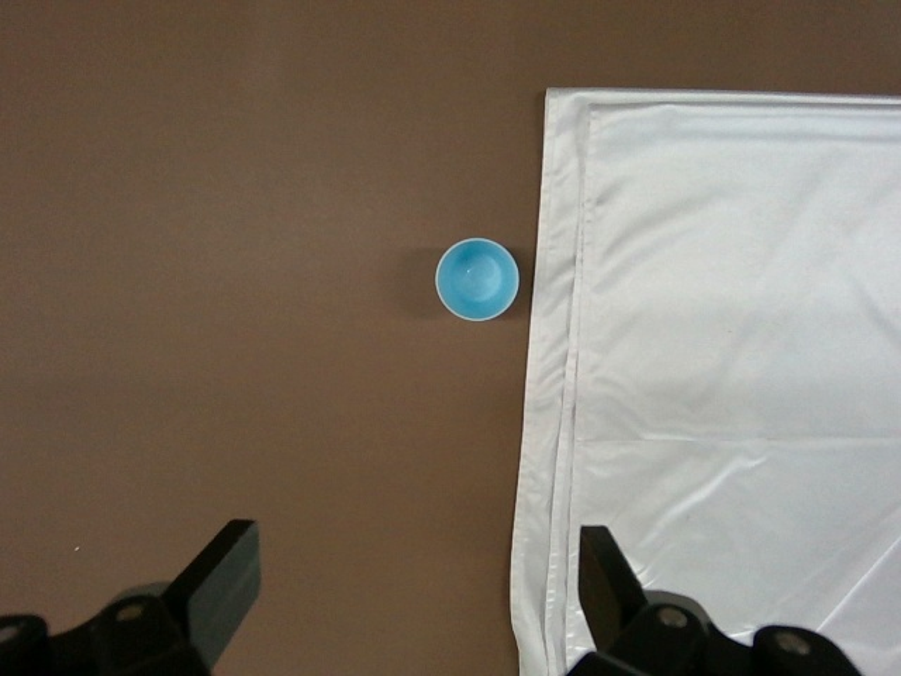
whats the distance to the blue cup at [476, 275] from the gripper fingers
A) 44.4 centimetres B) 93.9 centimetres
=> A)
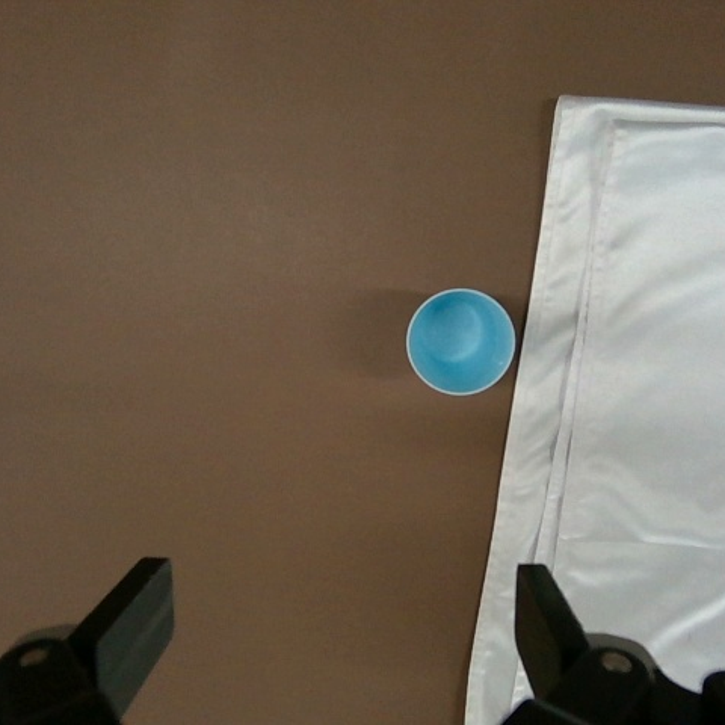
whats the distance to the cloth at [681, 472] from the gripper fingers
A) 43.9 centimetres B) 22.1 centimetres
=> A)
